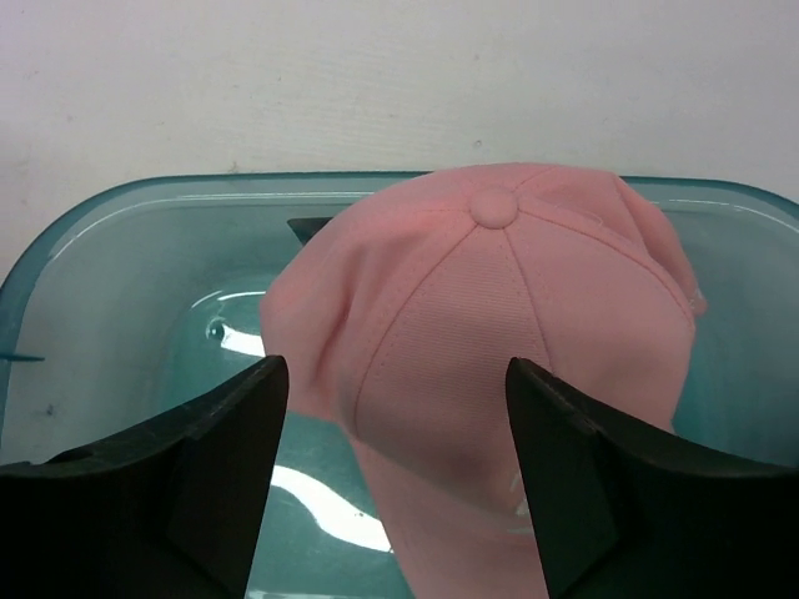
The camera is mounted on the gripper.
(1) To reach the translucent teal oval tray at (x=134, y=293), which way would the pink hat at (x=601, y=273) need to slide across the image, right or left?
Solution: Left
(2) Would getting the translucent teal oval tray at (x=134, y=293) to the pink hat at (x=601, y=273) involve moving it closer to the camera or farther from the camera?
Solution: Closer
